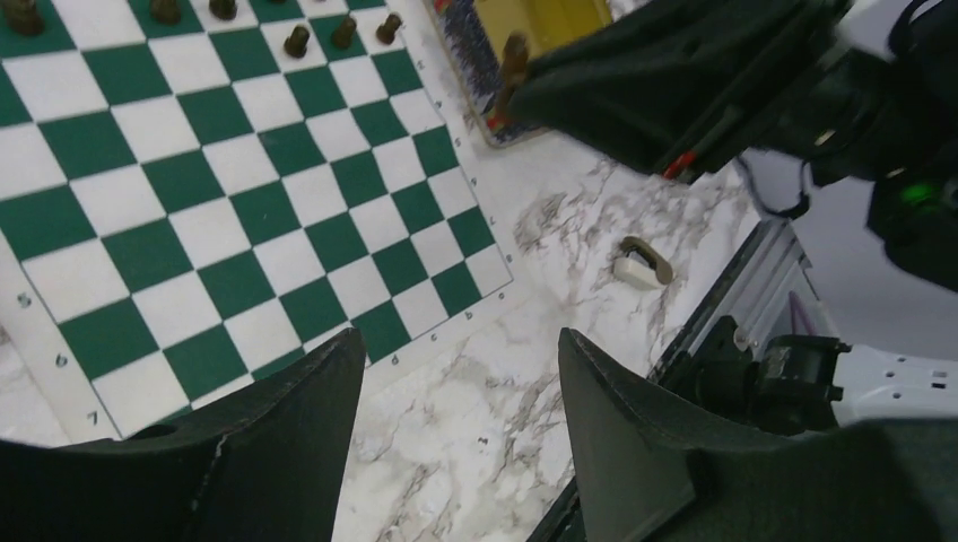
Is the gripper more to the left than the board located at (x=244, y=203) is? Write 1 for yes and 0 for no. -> 0
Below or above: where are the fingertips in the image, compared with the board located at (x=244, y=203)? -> The fingertips appear below the board located at (x=244, y=203) in the image.
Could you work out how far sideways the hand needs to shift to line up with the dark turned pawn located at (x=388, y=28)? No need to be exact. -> Roughly 67 millimetres to the left for the dark turned pawn located at (x=388, y=28).
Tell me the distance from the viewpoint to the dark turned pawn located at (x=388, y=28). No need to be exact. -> Roughly 393 millimetres from the viewpoint.
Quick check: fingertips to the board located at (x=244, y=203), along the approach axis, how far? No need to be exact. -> 170 millimetres in the pointing direction.
